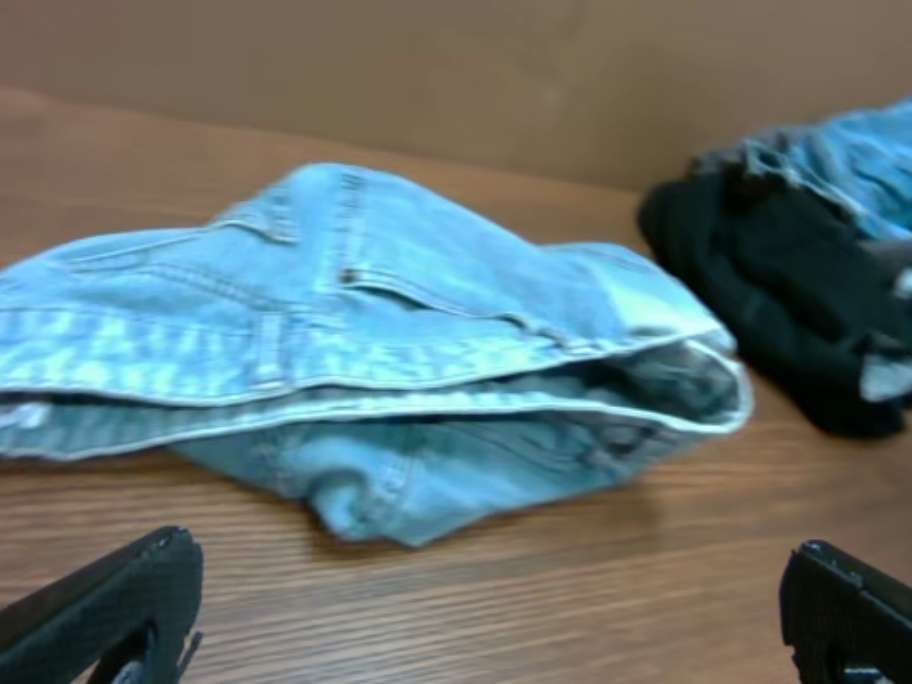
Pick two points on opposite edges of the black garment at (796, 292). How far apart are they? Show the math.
Real size ≈ 13.4 cm
Edge pixels: (740, 342), (855, 240)
Apparent size = sqrt((855 - 740)^2 + (342 - 240)^2) = 154 px
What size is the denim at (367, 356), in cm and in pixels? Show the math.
Real size ≈ 32.5 cm
Edge pixels: (2, 272), (713, 436)
Apparent size = sqrt((713 - 2)^2 + (436 - 272)^2) = 730 px
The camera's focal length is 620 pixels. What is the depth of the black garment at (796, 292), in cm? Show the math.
Depth = focal length * real size / apparent size = 620 * 13.4 / 154 = 53.9 cm
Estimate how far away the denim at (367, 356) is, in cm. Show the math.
Depth = focal length * real size / apparent size = 620 * 32.5 / 730 = 27.6 cm
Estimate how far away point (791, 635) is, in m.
0.09
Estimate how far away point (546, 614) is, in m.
0.28
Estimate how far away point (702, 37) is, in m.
0.66
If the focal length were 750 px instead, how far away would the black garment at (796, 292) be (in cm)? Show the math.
Depth = focal length * real size / apparent size = 750 * 13.4 / 154 = 65.3 cm
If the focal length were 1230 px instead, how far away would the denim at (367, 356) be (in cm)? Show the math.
Depth = focal length * real size / apparent size = 1230 * 32.5 / 730 = 54.8 cm
